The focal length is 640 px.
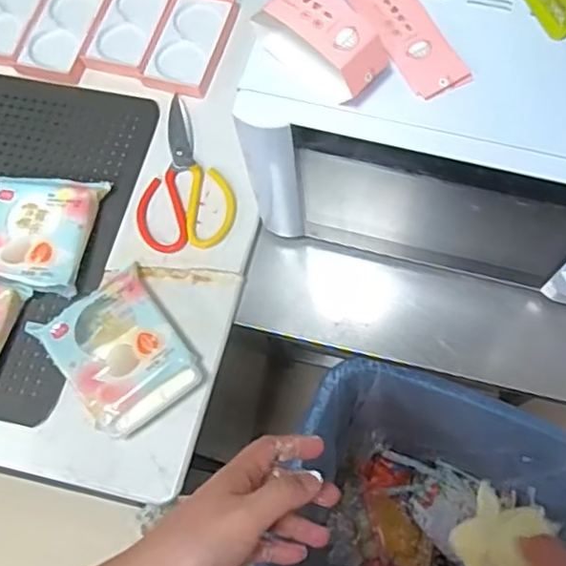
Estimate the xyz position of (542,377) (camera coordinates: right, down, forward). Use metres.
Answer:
(0.298, 0.105, 0.718)

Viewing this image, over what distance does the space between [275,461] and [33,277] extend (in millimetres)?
350

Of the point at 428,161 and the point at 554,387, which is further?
the point at 554,387

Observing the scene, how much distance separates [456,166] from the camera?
0.50 m

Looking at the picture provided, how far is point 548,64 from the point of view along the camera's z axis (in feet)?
1.63

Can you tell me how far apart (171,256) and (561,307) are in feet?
1.46

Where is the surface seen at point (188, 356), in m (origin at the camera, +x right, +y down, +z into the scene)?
(-0.093, 0.072, 0.678)

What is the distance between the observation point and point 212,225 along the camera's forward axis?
2.437ft

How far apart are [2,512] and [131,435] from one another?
3.597ft

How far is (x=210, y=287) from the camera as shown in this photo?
72.2cm

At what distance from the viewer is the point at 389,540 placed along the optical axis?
1366 millimetres

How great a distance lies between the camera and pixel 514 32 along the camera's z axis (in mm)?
506

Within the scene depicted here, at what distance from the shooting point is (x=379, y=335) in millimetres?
711

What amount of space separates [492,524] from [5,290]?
1.715 ft

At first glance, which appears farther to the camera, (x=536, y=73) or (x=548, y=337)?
(x=548, y=337)

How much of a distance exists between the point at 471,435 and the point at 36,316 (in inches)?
28.88

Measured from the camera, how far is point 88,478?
2.209 feet

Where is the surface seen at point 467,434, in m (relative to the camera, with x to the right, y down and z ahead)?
(0.322, 0.256, 1.105)

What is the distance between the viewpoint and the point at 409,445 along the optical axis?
1.37m

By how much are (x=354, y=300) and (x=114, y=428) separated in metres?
0.28
